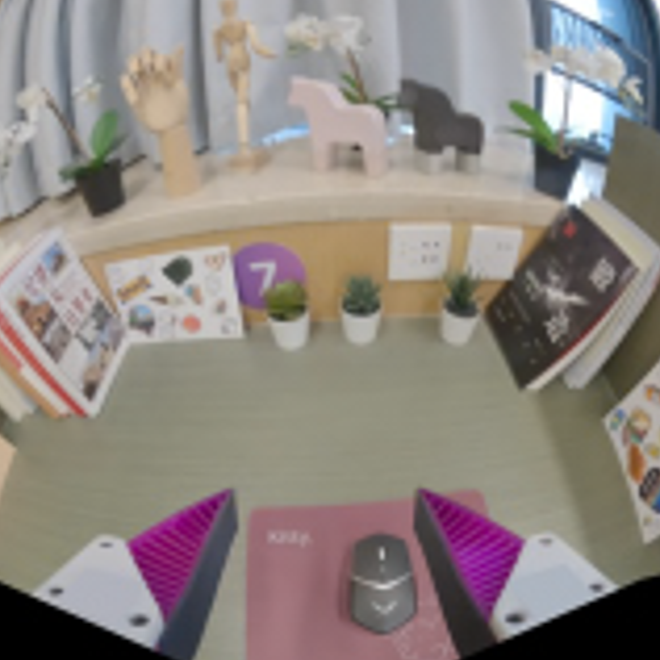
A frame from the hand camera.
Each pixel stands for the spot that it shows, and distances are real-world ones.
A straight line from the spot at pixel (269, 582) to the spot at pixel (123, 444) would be 273 mm long.
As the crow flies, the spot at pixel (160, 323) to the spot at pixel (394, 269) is 379 mm.
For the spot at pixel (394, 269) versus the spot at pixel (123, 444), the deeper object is the spot at pixel (394, 269).
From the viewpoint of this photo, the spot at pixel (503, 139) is 745 mm away.
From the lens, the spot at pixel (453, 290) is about 500 mm away.
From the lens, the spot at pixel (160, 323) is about 555 mm away.
